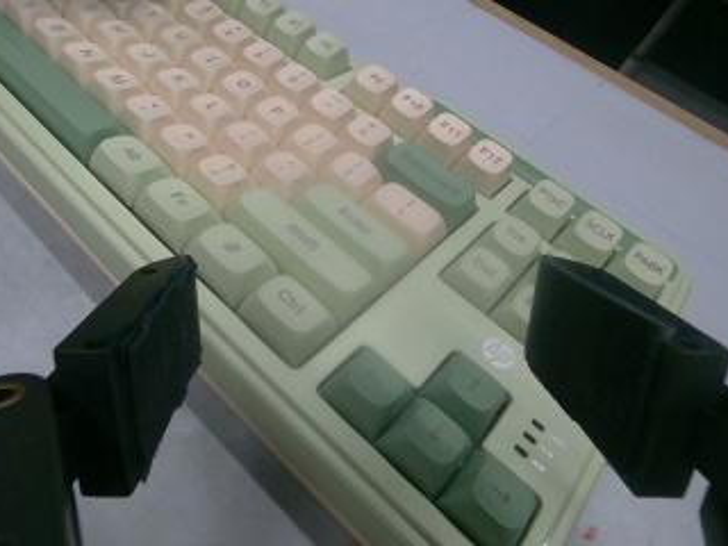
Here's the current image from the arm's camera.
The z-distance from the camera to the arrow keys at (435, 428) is 4.7 in.
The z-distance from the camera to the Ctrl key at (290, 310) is 5.1 in.
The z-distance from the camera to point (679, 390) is 2.8 in.
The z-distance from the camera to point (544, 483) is 5.0 in.
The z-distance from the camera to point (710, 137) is 15.2 in.
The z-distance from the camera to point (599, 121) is 13.1 in.
